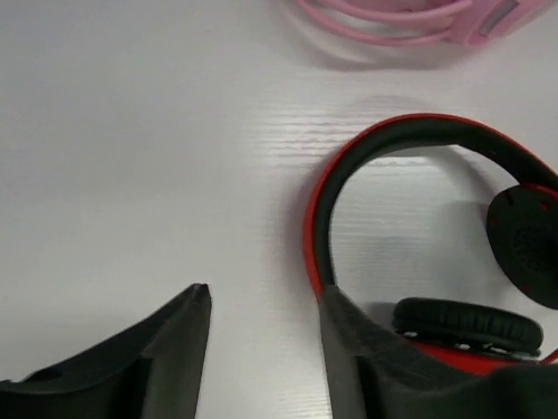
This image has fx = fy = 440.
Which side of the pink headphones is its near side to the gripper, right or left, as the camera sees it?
left

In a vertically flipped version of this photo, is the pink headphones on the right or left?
right

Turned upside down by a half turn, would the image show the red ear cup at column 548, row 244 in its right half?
no

